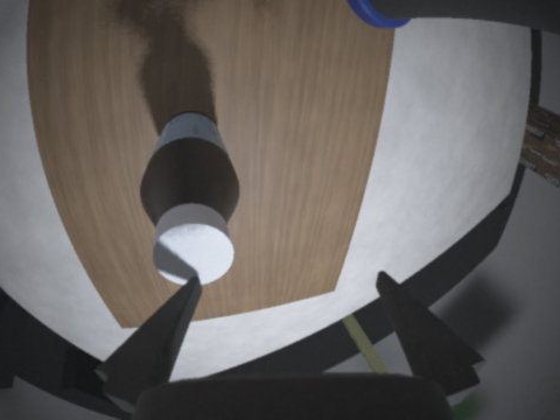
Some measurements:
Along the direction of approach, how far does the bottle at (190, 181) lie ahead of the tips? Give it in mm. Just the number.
23
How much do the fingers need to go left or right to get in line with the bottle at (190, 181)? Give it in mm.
left: 40
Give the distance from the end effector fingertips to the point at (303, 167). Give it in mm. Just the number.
192
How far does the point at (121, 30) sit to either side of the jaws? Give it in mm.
left: 134
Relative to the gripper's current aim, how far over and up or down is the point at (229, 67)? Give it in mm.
left: 49 / up: 101
